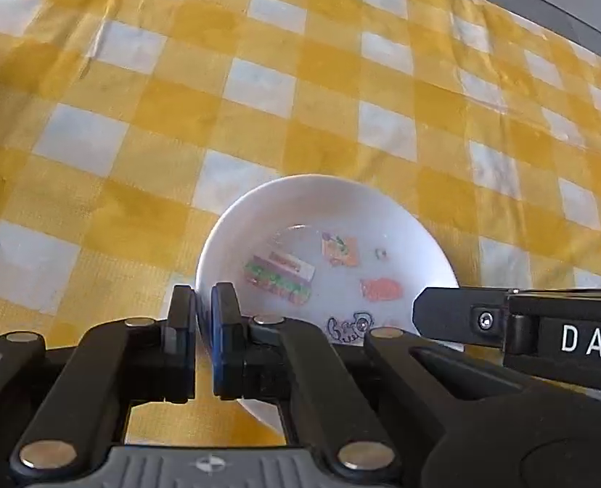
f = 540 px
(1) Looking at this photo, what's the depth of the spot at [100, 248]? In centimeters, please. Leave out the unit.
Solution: 17.2
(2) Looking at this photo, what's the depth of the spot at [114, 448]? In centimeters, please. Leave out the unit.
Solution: 6.2
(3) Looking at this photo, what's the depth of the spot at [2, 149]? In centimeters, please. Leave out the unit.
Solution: 17.4
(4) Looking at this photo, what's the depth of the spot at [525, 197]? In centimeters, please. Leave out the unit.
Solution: 26.1
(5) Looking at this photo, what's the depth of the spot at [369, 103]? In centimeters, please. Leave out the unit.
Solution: 25.2
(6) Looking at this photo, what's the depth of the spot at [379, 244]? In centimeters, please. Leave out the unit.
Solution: 20.1
